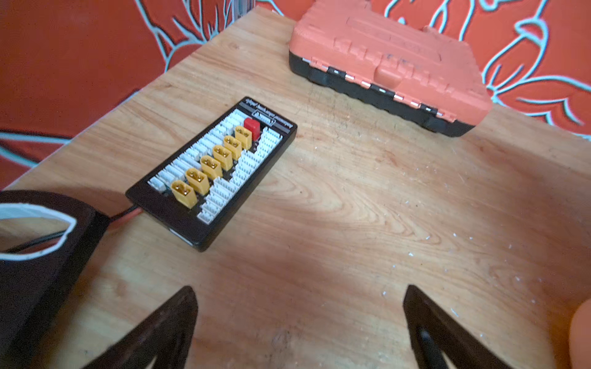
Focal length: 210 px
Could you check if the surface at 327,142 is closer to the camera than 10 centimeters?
no
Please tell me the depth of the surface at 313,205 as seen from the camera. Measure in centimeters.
19.5 centimeters
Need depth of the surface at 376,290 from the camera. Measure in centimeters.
16.5 centimeters
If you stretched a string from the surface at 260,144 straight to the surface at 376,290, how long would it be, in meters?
0.155 meters
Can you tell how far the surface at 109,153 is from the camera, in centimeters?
18.3 centimeters
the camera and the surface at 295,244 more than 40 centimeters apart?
no
